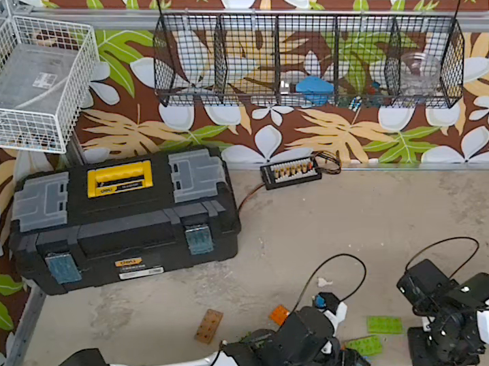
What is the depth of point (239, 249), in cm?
106.9
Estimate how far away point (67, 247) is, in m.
0.893
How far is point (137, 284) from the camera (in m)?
1.028
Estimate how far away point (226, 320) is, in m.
0.983
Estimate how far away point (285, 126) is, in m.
1.182
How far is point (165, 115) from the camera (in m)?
1.164
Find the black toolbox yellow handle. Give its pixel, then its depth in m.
(92, 223), 0.904 m
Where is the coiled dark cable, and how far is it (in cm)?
(313, 155), 123.8 cm
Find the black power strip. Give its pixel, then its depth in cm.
(305, 170), 120.7 cm
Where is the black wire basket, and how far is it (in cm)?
(259, 50), 100.8 cm
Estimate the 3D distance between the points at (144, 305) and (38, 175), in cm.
32.9
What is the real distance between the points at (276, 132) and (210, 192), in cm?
31.7
